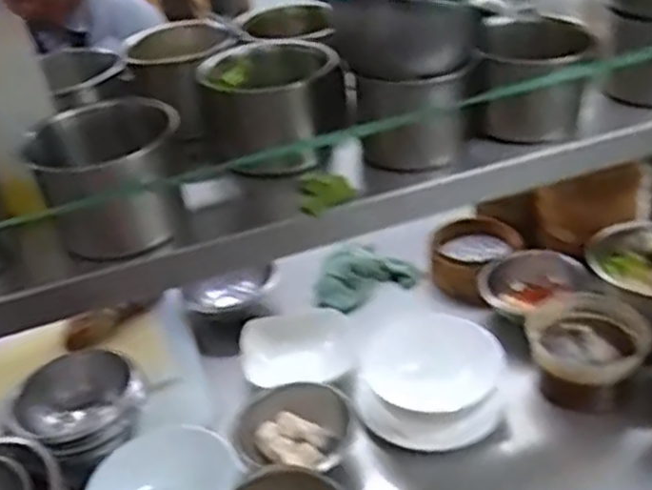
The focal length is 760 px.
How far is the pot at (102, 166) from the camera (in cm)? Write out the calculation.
Edge pixels: (103, 101), (103, 260)
Actual size ≈ 13.4 cm
Size in pixels = 260 − 101 = 159 px
Depth = focal length × actual size / size in pixels = 760 × 13.4 / 159 = 64.1 cm
